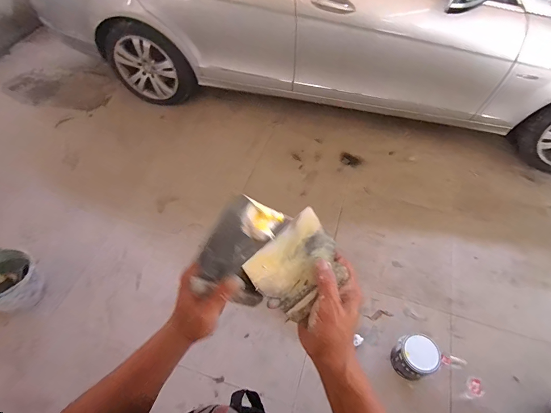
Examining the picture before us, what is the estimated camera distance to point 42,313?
1.434m

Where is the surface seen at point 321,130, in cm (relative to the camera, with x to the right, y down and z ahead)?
(30.7, -50.4, 215.9)

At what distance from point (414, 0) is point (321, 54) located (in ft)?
1.706

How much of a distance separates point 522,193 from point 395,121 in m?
0.843

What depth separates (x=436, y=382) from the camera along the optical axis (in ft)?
4.209

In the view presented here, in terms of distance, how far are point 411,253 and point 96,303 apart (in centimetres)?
157.0

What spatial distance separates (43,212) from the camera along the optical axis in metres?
1.823

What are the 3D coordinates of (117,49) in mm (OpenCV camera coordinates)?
(-975, -971, 1977)

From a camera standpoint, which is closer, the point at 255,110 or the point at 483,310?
the point at 483,310

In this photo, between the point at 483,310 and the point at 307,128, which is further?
the point at 307,128

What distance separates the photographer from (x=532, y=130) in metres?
1.764

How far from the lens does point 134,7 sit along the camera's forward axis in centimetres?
204.6

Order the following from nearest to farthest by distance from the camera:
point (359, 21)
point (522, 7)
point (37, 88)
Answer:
point (522, 7)
point (359, 21)
point (37, 88)

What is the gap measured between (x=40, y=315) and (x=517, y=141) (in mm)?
2592

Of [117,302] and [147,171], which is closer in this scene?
[117,302]

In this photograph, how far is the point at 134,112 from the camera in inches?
90.46

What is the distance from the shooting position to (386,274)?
158.9 centimetres

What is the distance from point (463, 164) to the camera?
6.674ft

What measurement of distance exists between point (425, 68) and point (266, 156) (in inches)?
40.27

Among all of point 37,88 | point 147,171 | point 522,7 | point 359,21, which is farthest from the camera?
point 37,88

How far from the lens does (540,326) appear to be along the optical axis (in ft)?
4.412

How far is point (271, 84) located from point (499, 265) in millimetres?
1575

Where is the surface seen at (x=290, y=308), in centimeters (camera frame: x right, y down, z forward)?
(1.7, 11.5, 36.7)
